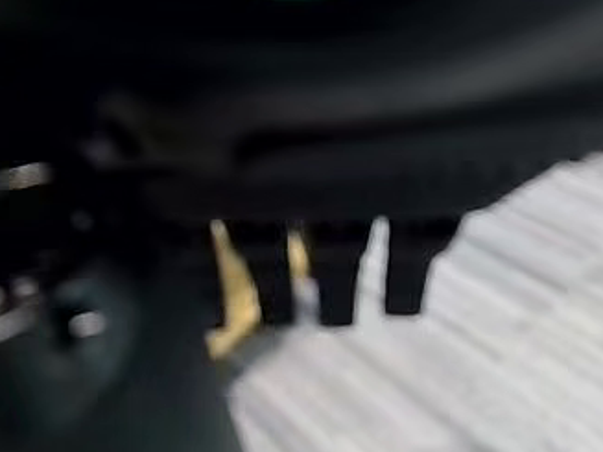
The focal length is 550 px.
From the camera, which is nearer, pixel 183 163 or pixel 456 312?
pixel 183 163

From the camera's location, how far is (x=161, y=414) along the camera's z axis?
0.230ft

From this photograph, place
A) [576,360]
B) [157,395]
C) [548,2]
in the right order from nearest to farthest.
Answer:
[548,2]
[157,395]
[576,360]

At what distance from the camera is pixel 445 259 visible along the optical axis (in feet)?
2.300

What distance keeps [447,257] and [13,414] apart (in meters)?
0.677

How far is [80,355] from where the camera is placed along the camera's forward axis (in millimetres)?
62

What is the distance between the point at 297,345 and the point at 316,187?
2.120 feet

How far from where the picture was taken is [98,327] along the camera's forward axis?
6.3 cm

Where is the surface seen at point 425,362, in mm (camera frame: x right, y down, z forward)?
(143, 156, 618)

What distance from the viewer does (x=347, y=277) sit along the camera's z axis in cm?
10.6

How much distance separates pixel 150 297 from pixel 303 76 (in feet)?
0.110

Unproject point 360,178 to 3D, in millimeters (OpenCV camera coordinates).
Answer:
(7, -5, 63)

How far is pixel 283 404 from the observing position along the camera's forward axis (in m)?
0.645

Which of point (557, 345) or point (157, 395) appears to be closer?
point (157, 395)

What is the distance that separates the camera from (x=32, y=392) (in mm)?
59

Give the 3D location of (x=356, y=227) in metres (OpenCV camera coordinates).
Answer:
(0.009, 0.000, 0.093)

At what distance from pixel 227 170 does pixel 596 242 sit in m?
0.682

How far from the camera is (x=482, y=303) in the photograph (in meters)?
0.643

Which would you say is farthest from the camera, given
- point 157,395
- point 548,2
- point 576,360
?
point 576,360

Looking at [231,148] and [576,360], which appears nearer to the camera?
[231,148]

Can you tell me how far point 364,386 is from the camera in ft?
2.051
